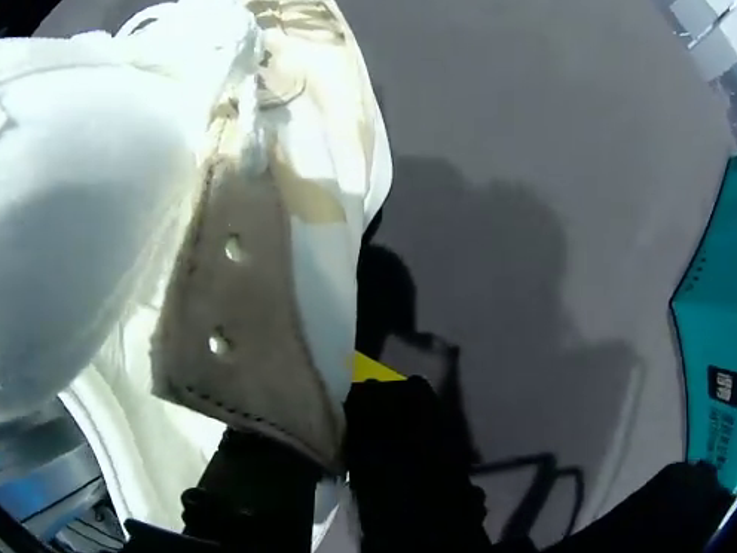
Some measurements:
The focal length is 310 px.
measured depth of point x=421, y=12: 7.9 in
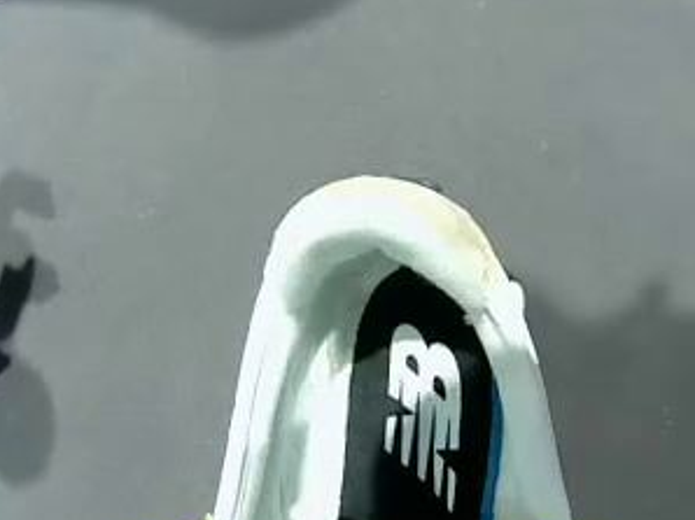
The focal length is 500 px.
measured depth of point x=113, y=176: 10.2 in
